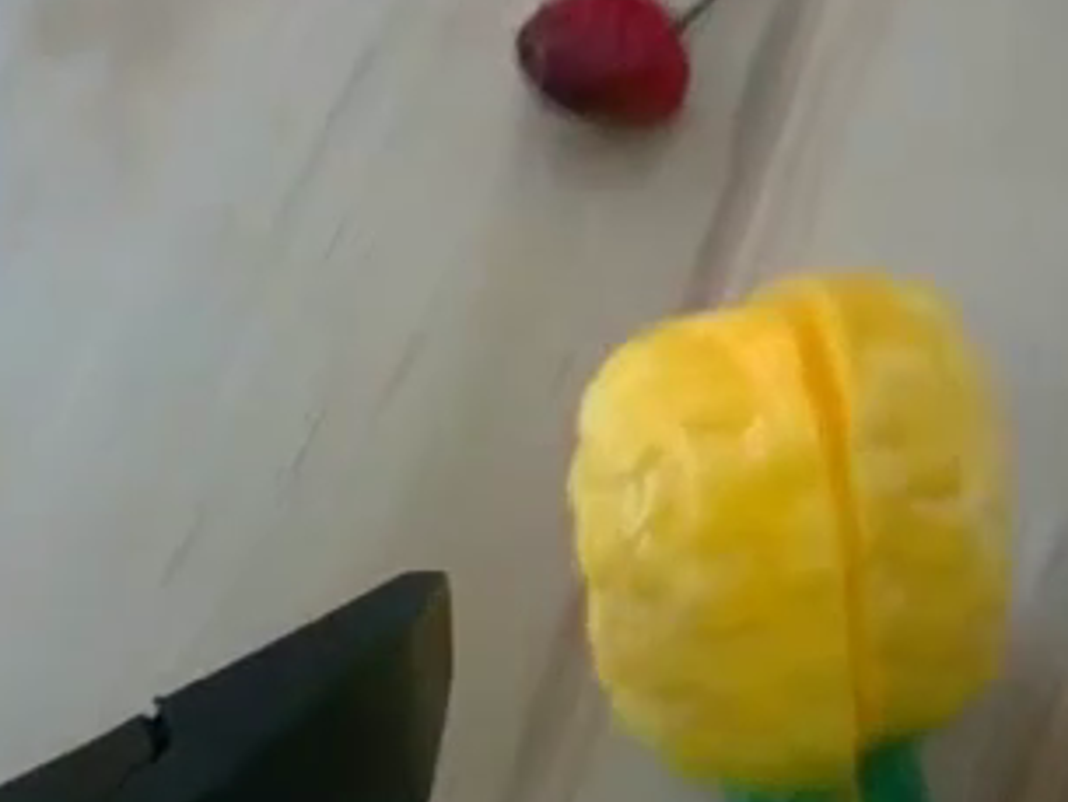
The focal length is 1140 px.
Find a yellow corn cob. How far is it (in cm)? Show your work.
Position in the image: (793, 527)
Opposite edges: (598, 670), (1008, 615)
Span in the image = √((1008 - 598)² + (670 - 615)²) = 414 px
True span ≈ 4.4 cm
Distance = focal length × true span / span in the image = 1140 × 4.4 / 414 = 12.1 cm
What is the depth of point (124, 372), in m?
0.161
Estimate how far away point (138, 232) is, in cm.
16.5
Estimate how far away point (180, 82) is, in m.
0.169
